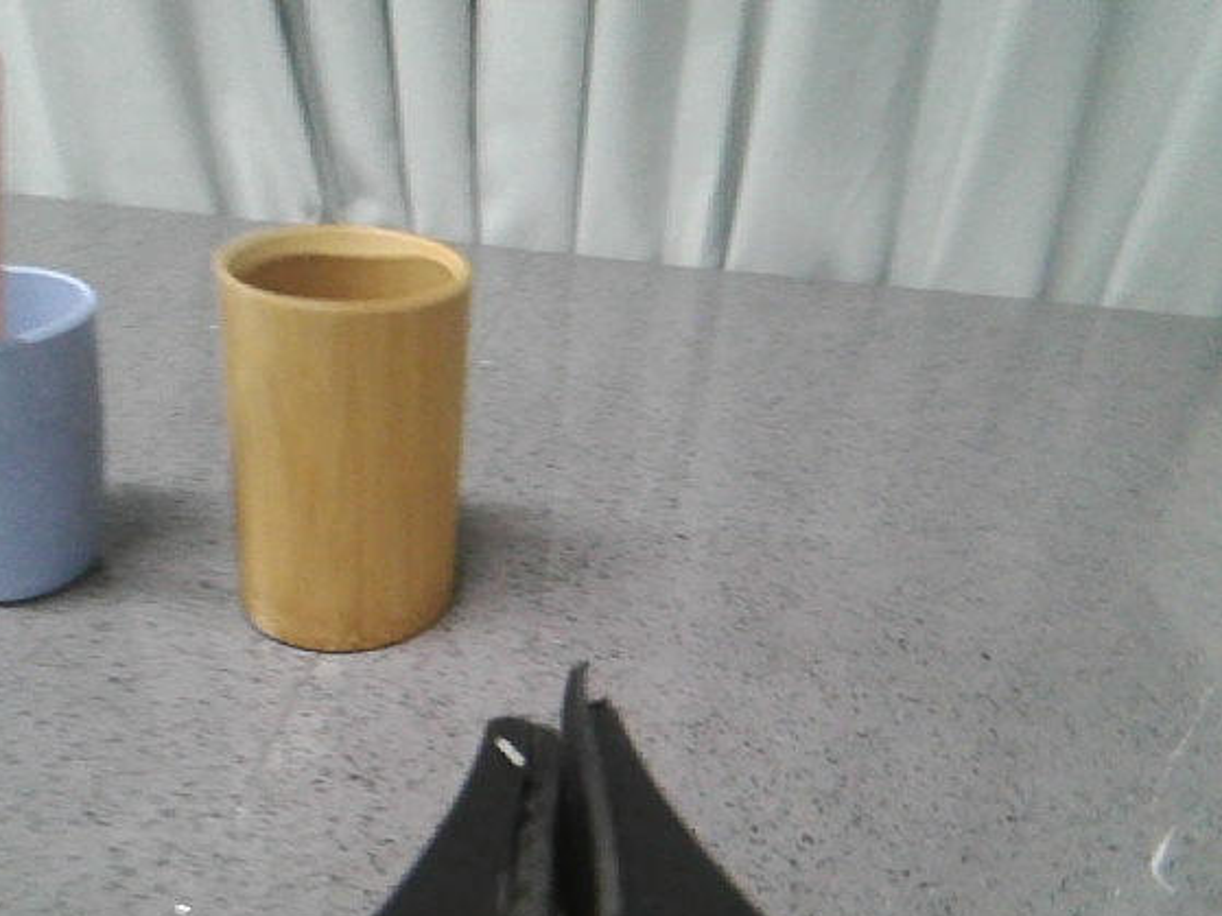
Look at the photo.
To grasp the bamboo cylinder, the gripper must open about 76 mm.
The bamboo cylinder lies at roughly 337 mm from the camera.
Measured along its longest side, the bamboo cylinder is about 150 mm.
